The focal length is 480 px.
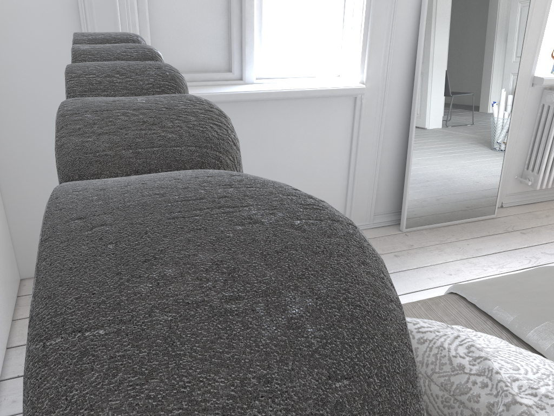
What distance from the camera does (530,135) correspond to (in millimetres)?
2956

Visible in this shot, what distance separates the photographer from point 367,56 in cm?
233

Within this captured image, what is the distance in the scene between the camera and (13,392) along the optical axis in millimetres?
1585

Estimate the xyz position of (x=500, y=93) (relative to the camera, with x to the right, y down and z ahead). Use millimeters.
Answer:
(1229, -618, 2643)

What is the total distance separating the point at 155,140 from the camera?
0.25m

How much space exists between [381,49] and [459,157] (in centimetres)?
79

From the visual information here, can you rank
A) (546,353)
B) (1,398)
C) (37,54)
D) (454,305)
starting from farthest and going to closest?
(37,54)
(1,398)
(454,305)
(546,353)

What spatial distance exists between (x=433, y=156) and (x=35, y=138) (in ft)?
6.43

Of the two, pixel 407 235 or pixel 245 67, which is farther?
pixel 407 235

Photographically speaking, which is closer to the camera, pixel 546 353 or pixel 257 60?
pixel 546 353

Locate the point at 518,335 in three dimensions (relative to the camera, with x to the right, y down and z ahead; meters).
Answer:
(0.54, 0.29, 1.08)

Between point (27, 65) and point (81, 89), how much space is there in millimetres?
1757

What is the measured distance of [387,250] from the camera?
2520 millimetres

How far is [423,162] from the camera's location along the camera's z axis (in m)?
2.61

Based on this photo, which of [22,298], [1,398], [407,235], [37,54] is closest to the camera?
[1,398]

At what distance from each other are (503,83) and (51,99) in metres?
2.27

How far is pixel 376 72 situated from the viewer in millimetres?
2390

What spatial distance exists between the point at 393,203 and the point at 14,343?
200 cm

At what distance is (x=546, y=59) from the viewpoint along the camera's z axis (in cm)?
292

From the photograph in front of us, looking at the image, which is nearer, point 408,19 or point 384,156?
point 408,19

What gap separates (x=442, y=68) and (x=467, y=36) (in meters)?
0.20

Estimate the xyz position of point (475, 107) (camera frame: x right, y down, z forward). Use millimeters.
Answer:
(1080, -538, 2614)

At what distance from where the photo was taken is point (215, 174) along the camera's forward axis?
0.20 metres
